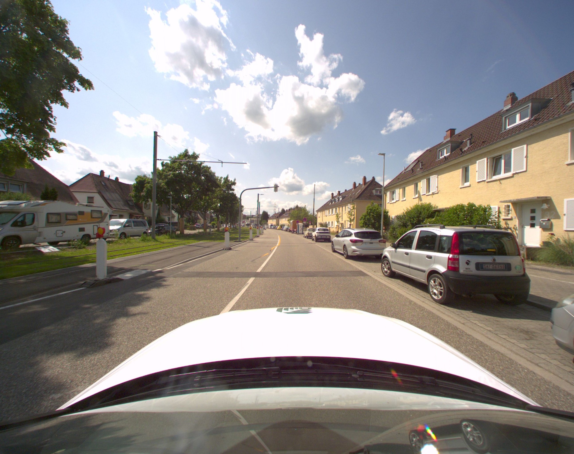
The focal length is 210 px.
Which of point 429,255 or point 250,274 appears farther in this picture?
point 250,274

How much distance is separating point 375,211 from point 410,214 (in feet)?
21.1

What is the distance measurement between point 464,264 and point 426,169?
17.0m

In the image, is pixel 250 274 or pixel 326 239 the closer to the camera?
pixel 250 274

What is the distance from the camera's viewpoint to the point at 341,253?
1239cm

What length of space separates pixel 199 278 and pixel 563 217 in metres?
14.9

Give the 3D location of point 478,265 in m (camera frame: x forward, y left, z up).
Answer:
(3.98, -3.48, -0.73)

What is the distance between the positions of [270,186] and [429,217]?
47.2 feet

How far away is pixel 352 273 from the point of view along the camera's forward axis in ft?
23.3

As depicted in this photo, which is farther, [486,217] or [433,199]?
[433,199]

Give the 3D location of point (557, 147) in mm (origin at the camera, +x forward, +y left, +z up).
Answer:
(9546, -11823, 3424)

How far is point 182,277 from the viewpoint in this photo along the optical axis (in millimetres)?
6611

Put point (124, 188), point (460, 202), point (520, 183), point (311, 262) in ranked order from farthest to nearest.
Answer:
point (124, 188)
point (460, 202)
point (520, 183)
point (311, 262)

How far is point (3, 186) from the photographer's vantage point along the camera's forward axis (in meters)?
22.0

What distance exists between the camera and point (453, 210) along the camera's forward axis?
12.5m

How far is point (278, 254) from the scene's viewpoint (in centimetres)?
1185

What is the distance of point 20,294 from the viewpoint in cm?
488

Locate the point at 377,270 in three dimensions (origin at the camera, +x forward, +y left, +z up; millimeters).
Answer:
(7405, -2975, -1518)

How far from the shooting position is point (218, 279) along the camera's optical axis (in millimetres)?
6290

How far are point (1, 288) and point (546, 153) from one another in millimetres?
20228

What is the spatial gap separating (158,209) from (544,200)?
57.4 m

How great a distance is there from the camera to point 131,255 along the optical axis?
11.2m

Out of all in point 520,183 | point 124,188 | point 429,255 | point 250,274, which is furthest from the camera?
point 124,188
